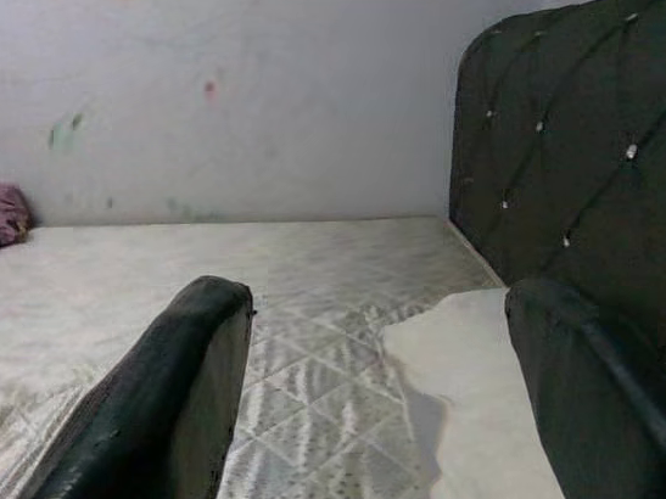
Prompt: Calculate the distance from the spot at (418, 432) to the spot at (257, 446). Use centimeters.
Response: roughly 21.3 cm

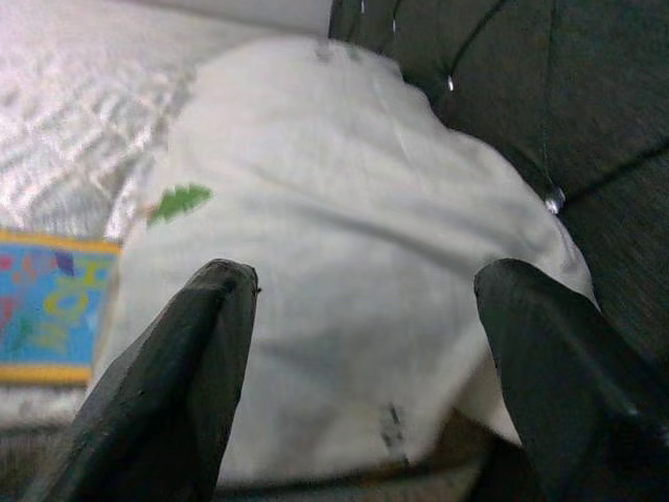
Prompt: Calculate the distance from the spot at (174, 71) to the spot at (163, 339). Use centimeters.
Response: roughly 90.4 cm

